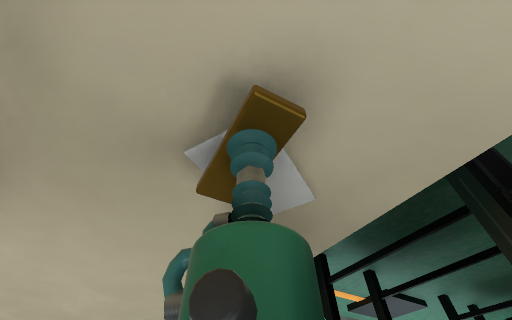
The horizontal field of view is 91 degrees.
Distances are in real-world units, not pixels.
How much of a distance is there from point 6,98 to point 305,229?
214mm

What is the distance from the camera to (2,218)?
0.659 feet

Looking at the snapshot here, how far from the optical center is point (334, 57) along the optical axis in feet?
0.39

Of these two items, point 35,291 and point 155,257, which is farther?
point 35,291

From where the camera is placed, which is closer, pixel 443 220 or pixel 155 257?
pixel 155 257

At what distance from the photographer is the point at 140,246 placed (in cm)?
23.3

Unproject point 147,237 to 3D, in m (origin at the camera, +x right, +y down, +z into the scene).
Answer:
(-0.096, 0.069, 0.222)

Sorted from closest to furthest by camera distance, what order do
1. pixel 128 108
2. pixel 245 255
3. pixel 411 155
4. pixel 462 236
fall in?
1. pixel 245 255
2. pixel 128 108
3. pixel 411 155
4. pixel 462 236

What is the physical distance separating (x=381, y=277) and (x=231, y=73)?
2.53m

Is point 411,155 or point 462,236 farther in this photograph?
point 462,236

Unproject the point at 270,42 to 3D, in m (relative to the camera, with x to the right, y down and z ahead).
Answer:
(0.007, -0.053, 0.113)

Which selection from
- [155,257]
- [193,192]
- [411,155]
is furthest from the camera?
[155,257]

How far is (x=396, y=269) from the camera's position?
205.0cm

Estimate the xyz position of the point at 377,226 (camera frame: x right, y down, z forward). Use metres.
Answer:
(0.785, 0.430, 1.620)

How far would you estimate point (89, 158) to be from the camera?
0.16 metres

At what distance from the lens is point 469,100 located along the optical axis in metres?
0.13

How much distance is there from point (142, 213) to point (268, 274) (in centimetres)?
16.7

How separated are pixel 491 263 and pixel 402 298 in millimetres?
779

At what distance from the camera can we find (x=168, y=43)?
11.3 cm

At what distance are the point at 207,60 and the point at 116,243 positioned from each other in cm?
19.5

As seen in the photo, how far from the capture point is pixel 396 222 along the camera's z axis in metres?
1.59

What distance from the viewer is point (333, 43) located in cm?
11.4

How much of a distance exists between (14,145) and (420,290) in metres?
3.04
